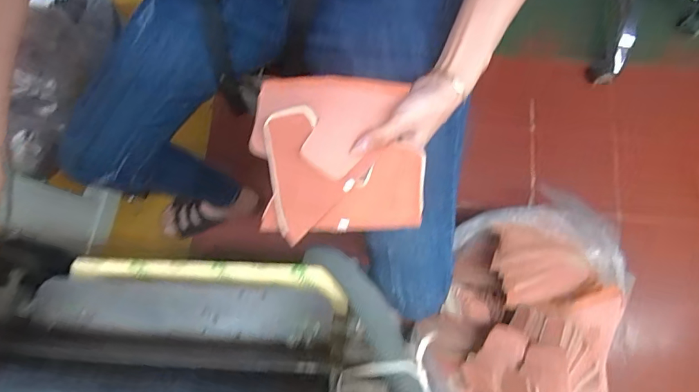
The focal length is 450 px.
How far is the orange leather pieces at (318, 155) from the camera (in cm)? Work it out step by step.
Endpoints: (251, 152), (424, 152)
Actual span ≈ 17.3 cm
Span in the image = 424 - 251 = 173 px
Distance from the camera = focal length * actual span / span in the image = 450 * 17.3 / 173 = 45.0 cm
